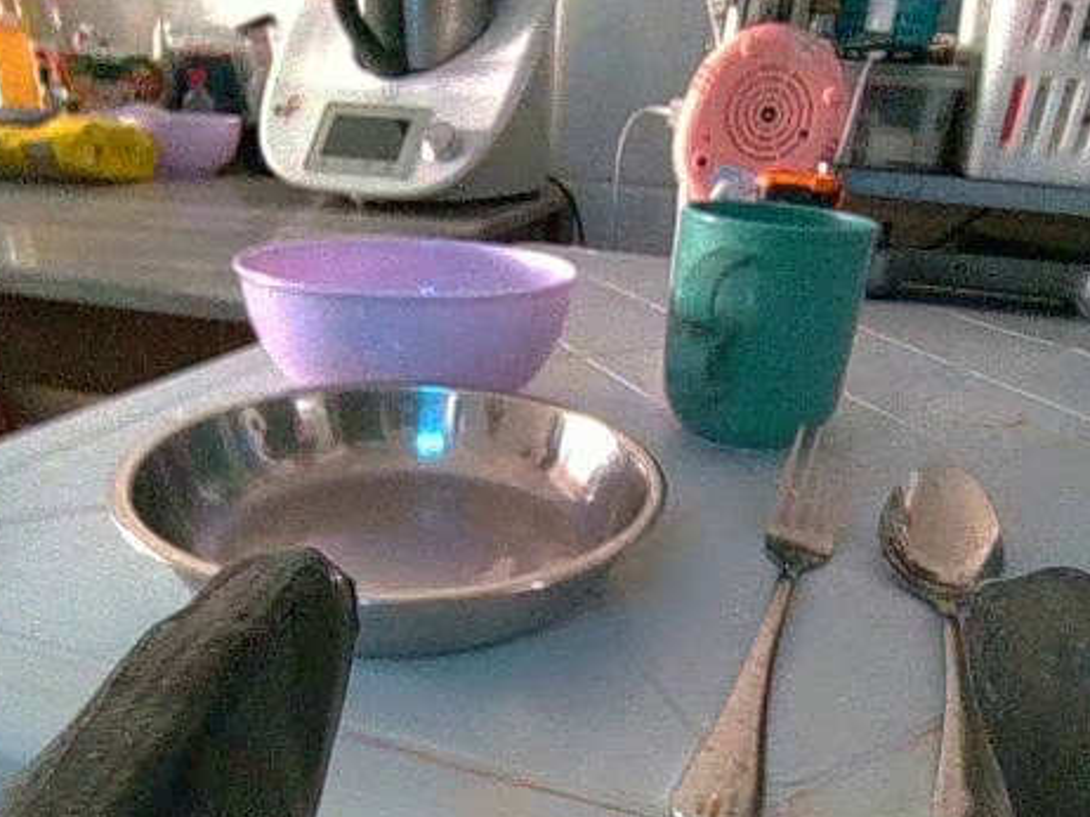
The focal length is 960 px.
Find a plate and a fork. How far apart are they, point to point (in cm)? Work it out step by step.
Plate: at (470, 508), depth ≈ 32.2 cm
Fork: at (718, 796), depth ≈ 20.1 cm
Gap across the image ≈ 9.2 cm
Depth gap = 32.2 − 20.1 = 12.1 cm
Straight-line distance = √(gap across the image² + depth gap²) = √(9.2² + 12.1²) = 15.2 cm
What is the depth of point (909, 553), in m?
0.304
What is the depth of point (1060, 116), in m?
0.741
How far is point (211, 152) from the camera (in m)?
1.118
